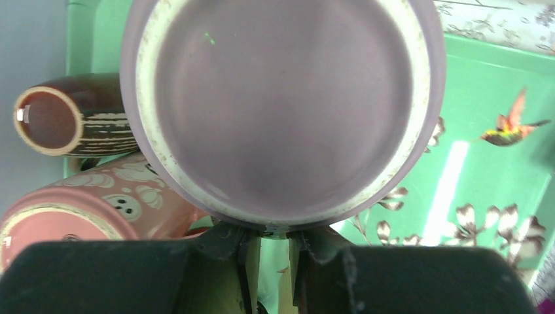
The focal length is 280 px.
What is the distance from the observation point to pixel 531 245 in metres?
0.268

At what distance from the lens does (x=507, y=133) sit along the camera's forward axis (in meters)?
0.248

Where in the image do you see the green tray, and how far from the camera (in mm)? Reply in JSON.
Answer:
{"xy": [484, 85], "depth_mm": 239}

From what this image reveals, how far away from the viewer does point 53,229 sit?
0.147 meters

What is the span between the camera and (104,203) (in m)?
0.149

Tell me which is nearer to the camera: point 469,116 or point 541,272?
point 469,116

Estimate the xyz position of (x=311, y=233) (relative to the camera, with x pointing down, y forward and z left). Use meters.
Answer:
(0.023, 0.089, -0.010)

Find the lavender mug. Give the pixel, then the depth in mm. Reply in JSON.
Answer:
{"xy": [281, 105], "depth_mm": 85}

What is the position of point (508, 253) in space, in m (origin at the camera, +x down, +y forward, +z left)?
(0.092, 0.273, -0.225)

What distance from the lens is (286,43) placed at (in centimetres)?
8.1

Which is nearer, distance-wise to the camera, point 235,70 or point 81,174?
point 235,70

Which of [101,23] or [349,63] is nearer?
[349,63]

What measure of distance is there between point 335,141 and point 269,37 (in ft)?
0.119

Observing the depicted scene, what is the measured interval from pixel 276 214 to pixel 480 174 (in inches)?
9.84

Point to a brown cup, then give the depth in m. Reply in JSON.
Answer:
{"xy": [71, 124], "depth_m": 0.165}

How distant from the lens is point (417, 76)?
0.080 meters

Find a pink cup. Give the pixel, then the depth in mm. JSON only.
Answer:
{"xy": [85, 209], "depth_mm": 145}

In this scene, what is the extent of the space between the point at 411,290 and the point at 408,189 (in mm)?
254

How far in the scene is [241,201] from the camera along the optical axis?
0.092m

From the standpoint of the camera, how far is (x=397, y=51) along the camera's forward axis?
0.079 meters

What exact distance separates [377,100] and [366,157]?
0.018m
